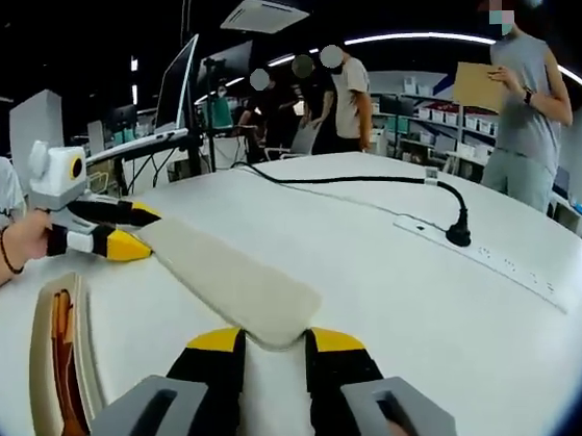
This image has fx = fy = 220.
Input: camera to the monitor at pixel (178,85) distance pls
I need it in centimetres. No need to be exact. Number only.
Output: 40
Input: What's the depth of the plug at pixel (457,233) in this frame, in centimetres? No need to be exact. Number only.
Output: 20
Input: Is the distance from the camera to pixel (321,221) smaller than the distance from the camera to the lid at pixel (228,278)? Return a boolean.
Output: false
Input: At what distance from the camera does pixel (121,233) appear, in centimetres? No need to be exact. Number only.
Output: 17
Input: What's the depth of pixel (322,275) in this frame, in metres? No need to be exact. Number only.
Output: 0.17
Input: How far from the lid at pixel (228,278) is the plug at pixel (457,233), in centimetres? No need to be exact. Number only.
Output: 25
